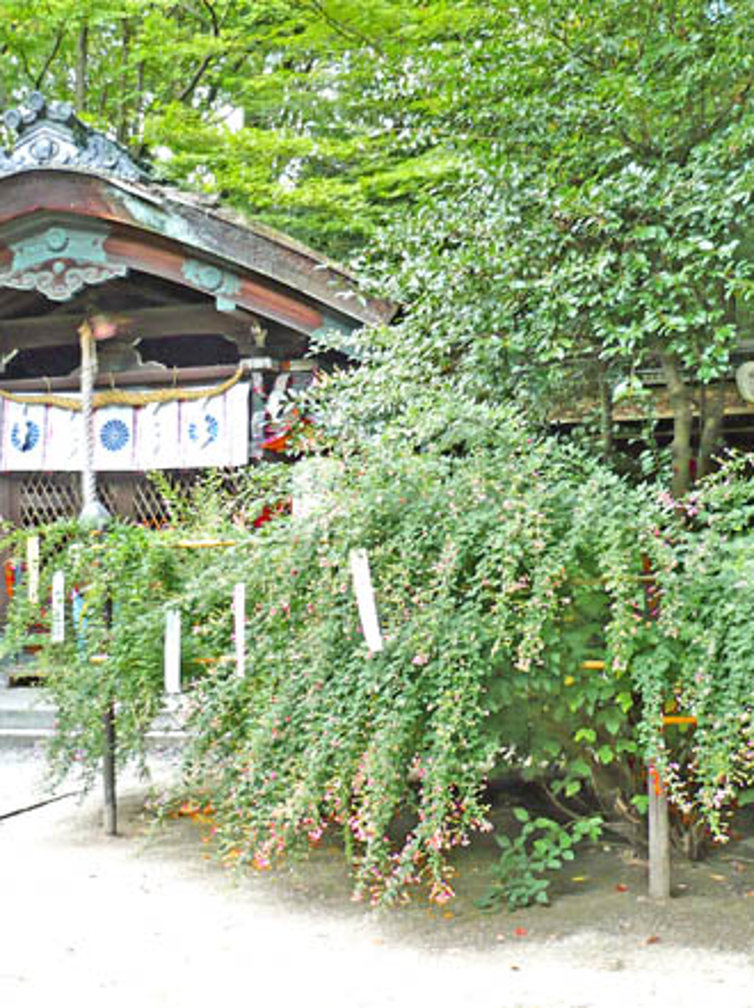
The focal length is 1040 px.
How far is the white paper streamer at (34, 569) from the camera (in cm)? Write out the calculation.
Opposite edges: (33, 535), (32, 602)
True size ≈ 37.6 cm
Size in pixels = √((33 − 32)² + (602 − 535)²) = 67 px
Distance = focal length × true size / size in pixels = 1040 × 37.6 / 67 = 583.6 cm
